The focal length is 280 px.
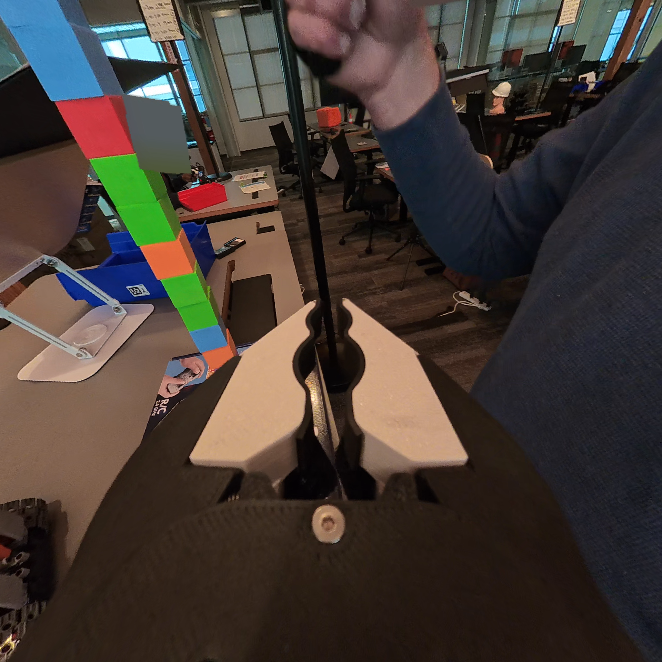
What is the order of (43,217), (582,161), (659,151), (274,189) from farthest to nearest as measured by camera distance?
(274,189), (43,217), (582,161), (659,151)

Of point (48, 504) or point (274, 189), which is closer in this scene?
point (48, 504)

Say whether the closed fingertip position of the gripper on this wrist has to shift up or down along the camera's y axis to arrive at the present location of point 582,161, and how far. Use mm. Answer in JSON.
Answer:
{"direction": "up", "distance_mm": 152}

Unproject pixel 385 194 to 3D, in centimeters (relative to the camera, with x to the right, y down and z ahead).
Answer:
(54.9, -136.7, 279.1)

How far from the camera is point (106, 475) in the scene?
36.4 centimetres

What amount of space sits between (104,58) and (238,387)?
0.630 feet

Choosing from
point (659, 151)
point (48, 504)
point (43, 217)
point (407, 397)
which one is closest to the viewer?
point (407, 397)

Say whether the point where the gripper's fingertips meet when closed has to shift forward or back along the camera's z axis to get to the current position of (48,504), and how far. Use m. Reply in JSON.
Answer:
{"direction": "forward", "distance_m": 0.194}

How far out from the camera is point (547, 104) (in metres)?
4.370

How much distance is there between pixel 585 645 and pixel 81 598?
2.92 inches

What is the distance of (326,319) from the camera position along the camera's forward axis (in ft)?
5.027

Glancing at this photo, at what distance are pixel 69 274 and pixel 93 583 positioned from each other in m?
0.728

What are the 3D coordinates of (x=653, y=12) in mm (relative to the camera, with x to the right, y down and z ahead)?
(5053, -4988, 4346)

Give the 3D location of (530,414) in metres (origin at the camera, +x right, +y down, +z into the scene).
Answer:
(0.218, 0.092, 0.304)

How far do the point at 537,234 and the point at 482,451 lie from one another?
1.245 feet

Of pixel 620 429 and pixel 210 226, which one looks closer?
pixel 620 429

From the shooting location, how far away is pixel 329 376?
1.701 m

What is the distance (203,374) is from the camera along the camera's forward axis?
400 millimetres

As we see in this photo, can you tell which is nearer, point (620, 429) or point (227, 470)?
point (227, 470)

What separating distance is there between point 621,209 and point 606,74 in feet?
24.998

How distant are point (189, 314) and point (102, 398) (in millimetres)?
377

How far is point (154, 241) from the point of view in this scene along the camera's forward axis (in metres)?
0.186

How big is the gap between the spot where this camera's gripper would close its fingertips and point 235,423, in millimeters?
93

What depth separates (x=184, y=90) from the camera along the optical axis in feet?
12.319

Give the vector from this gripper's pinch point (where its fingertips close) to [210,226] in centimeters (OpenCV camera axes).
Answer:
(-84.7, -71.8, 179.5)

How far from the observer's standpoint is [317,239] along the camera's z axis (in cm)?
121.2

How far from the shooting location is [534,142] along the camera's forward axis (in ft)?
15.303
